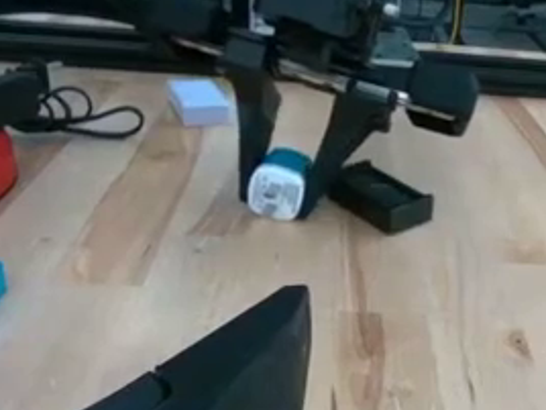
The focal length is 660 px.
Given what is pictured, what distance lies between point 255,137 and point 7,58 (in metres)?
0.337

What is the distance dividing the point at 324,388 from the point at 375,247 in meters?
0.111

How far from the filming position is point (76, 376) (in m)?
0.274

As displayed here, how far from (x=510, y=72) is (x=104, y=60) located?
0.370 metres

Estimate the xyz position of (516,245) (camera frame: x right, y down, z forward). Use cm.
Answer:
(13.6, 2.3, 35.8)

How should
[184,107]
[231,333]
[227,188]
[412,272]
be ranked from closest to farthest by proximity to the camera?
1. [231,333]
2. [412,272]
3. [227,188]
4. [184,107]

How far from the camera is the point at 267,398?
8.6 cm

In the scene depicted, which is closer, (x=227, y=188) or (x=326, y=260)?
(x=326, y=260)

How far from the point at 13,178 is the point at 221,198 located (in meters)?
0.116

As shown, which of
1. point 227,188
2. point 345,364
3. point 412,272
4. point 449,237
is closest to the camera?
point 345,364

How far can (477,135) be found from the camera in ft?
1.658

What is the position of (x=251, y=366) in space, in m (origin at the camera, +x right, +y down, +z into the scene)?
(-0.002, 0.019, 0.080)

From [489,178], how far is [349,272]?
0.510 feet

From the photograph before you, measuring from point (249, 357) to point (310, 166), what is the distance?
0.316 metres

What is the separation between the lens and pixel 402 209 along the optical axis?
368mm

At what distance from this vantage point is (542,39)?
3.407 metres

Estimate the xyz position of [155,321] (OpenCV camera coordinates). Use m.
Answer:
(-0.048, 0.050, 0.304)

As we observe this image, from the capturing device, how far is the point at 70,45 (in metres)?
0.628

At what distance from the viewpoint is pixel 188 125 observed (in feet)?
1.669

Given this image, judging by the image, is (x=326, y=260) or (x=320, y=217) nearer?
(x=326, y=260)

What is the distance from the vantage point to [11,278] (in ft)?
1.101

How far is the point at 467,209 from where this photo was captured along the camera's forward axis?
39.6 cm
